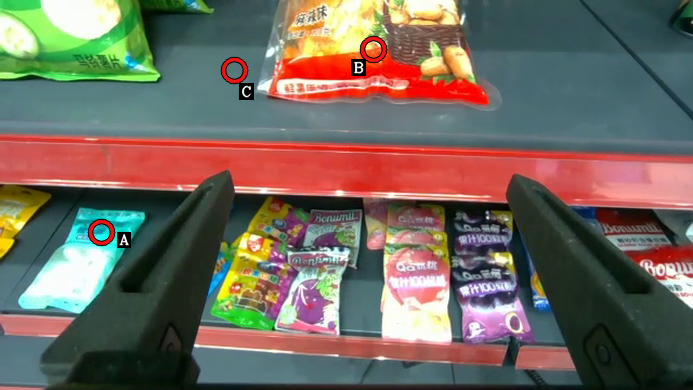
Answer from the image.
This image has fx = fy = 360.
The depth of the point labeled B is 27 centimetres.
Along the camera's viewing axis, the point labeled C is 33 centimetres out.
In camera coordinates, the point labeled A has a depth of 67 centimetres.
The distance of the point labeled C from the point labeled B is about 14 centimetres.
